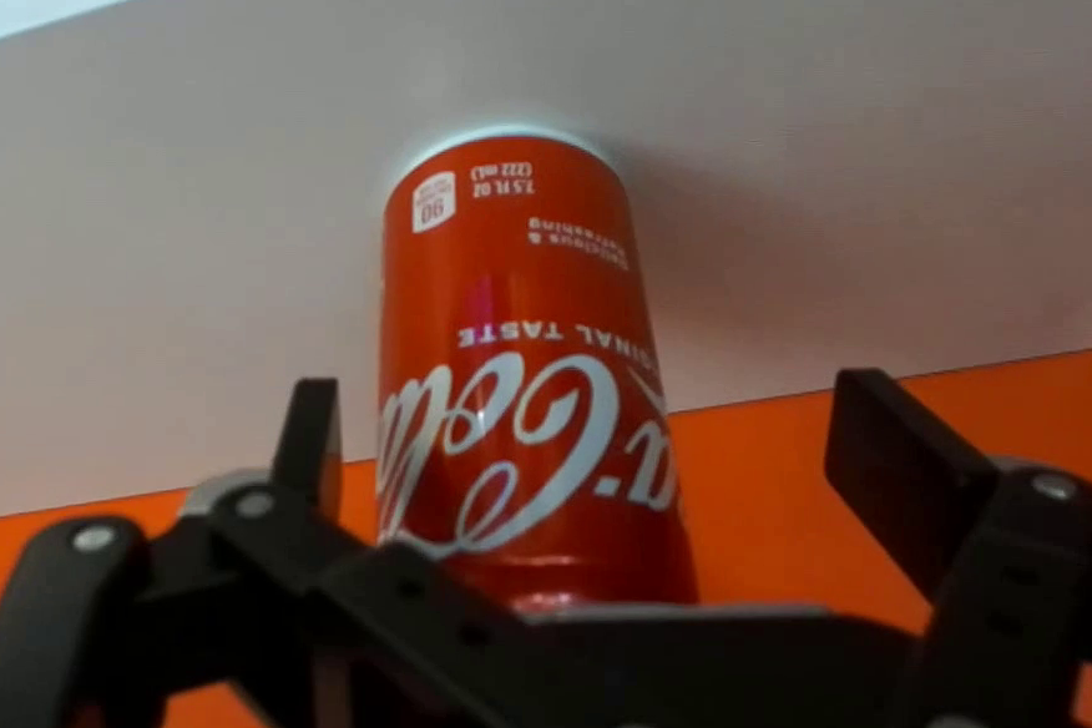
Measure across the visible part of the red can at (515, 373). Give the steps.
Physical size ~ 5.1 cm
Edges: (380, 383), (657, 364)
Apparent size = sqrt((657 - 380)**2 + (383 - 364)**2) = 278 px
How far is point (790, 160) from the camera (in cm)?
20.4
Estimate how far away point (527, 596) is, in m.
0.13
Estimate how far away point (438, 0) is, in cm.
16.7
